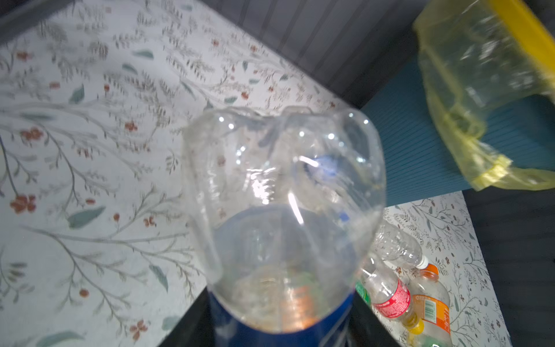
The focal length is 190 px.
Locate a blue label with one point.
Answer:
(282, 337)

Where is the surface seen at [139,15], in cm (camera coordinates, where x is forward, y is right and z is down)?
(34.4, -24.5, -26.2)

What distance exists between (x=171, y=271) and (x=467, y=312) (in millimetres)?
649

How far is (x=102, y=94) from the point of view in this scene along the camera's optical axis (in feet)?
0.877

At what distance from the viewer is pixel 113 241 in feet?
0.709

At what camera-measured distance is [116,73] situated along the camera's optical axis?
0.941 feet

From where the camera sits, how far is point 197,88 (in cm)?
34.3

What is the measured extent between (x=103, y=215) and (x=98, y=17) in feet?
0.988

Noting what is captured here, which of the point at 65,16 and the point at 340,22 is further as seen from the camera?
the point at 340,22

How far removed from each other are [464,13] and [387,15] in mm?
273

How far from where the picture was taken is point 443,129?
0.248 m

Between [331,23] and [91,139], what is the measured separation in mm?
510

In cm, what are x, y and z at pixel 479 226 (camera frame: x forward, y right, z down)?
(67.5, 70.1, 17.3)

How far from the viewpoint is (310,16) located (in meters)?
0.455

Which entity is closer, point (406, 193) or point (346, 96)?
point (406, 193)

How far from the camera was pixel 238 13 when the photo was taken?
48.0 centimetres

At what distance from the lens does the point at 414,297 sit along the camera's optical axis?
36.7 centimetres

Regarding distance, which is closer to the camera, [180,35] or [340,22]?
[180,35]
